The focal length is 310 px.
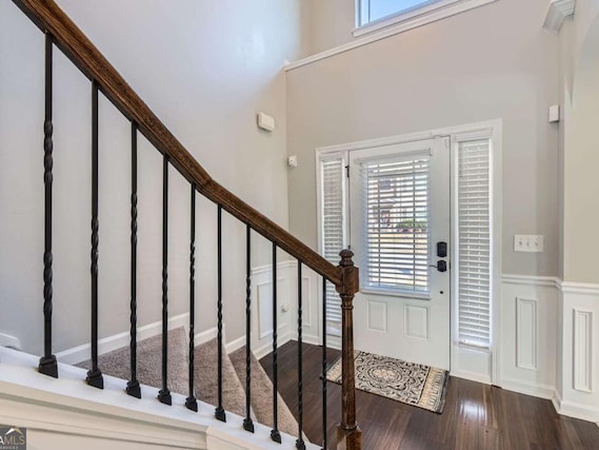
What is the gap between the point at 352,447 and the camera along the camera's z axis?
4.66 ft

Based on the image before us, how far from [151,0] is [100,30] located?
496 millimetres

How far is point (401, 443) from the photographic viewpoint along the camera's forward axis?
74.5 inches

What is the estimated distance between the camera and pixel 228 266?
8.92 feet

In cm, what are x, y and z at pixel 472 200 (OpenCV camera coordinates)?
(144, -20, 259)

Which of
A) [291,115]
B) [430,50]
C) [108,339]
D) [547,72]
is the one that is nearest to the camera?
[108,339]

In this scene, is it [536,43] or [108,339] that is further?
[536,43]

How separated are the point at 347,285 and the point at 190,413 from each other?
30.7 inches

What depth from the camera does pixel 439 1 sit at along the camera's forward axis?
123 inches

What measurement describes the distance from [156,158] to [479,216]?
100 inches

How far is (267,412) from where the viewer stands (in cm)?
176

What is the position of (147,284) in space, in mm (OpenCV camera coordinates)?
(-1011, 393, 2036)

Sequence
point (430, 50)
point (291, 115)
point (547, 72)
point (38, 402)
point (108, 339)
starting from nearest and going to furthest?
point (38, 402)
point (108, 339)
point (547, 72)
point (430, 50)
point (291, 115)

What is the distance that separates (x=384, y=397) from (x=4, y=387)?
2.35m

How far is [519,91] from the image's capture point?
7.86ft

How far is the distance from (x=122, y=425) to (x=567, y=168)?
9.13 ft

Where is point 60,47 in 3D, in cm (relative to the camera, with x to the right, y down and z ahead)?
(-58, -43, 73)

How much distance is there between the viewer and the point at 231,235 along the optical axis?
275 centimetres

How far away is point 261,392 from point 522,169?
251 centimetres

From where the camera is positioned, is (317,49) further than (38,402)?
Yes

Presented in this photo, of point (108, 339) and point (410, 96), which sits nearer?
point (108, 339)

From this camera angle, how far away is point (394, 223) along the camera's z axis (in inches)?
115

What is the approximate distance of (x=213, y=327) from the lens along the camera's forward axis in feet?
8.15
